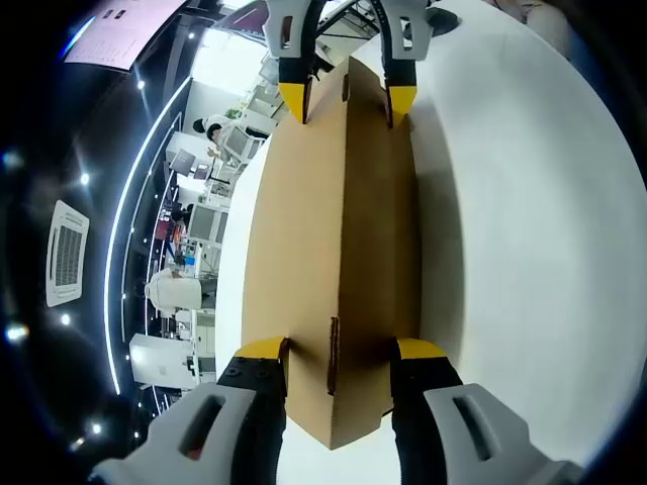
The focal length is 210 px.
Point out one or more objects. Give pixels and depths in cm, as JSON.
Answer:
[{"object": "plain brown cardboard shoe box", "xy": [339, 253], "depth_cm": 10.1}]

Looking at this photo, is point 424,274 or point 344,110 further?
point 424,274

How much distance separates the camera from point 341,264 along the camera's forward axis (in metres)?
0.100

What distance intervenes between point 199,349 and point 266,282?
128.62 inches

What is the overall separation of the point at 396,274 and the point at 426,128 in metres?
0.151

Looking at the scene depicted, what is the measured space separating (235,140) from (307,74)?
9.517 ft

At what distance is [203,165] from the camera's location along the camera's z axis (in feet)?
9.246

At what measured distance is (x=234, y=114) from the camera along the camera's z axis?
11.106ft

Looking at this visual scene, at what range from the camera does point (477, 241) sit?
12.7 cm

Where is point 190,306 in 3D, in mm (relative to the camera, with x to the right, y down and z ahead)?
(-1798, 747, 2117)

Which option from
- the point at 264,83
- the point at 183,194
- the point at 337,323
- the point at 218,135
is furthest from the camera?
the point at 183,194

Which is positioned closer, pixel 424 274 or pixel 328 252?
pixel 328 252

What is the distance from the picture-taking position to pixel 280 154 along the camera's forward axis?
19.4 centimetres

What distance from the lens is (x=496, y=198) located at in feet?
0.388

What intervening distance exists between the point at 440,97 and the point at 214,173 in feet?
12.094

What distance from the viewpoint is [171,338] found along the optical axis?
396.6cm

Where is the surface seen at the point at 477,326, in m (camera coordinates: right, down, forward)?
(0.096, 0.055, 0.115)

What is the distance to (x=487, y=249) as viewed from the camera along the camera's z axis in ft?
0.394
